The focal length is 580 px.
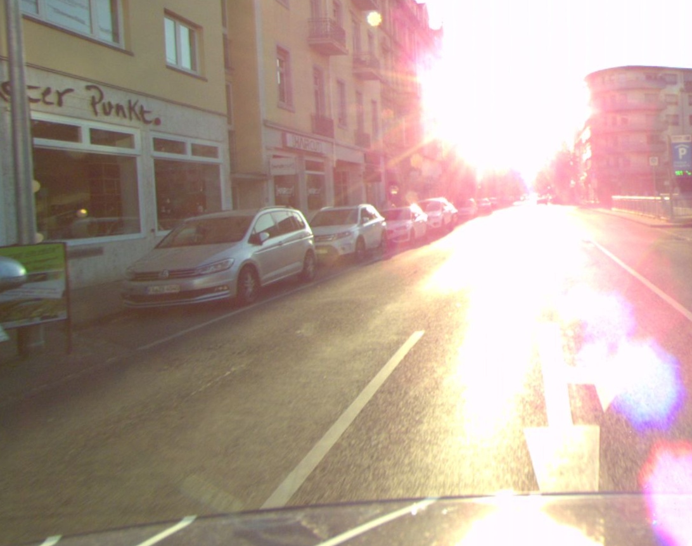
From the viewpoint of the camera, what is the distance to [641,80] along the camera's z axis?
2578 inches

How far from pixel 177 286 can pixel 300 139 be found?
48.9ft

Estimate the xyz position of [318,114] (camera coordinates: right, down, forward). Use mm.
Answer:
(-1072, -7145, 27180)

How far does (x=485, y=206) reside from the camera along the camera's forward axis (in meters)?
58.3

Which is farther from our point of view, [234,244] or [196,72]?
[196,72]

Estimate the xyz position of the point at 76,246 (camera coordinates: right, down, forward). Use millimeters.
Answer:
(-5089, -663, 14127)

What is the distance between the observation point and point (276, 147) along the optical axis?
73.9 ft

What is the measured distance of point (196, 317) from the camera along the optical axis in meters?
10.8

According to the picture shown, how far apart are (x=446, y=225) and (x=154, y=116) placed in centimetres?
1449

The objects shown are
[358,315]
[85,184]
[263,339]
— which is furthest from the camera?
[85,184]

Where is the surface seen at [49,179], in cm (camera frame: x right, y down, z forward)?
(-831, -298, 2087)

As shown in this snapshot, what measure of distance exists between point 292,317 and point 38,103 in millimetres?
7105

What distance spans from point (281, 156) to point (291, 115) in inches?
66.3

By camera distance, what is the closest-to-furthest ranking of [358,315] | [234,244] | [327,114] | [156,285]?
[358,315] → [156,285] → [234,244] → [327,114]

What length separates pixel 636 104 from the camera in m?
66.3

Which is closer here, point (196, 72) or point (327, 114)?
point (196, 72)

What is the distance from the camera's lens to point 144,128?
1579 centimetres

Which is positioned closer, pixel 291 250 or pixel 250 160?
pixel 291 250

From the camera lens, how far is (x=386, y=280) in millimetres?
12955

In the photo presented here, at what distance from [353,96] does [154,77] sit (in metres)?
16.1

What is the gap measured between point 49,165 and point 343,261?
32.9 feet

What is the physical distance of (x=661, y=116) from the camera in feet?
222

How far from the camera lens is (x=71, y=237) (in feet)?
47.4
